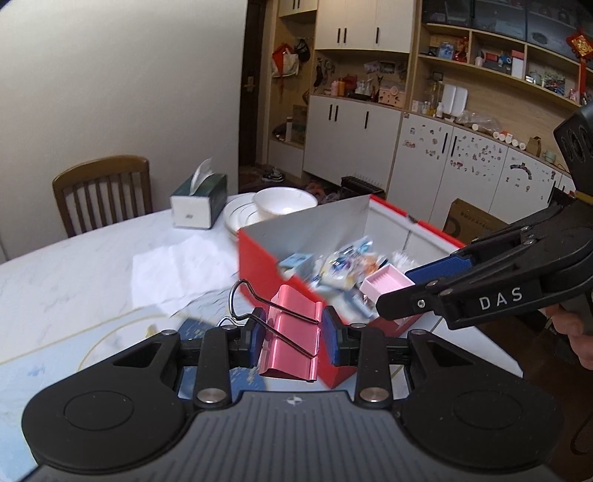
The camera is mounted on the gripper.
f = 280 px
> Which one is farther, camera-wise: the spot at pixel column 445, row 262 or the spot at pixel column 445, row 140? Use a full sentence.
Of the pair the spot at pixel column 445, row 262 and the spot at pixel column 445, row 140, the one farther out is the spot at pixel column 445, row 140.
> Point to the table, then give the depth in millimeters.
column 74, row 267, 404 mm
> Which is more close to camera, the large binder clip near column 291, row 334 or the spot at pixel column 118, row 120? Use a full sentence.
Looking at the large binder clip near column 291, row 334 and the spot at pixel column 118, row 120, what sits nearer the lens is the large binder clip near column 291, row 334.
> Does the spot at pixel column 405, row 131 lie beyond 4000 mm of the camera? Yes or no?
No.
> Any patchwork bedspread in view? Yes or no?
No.
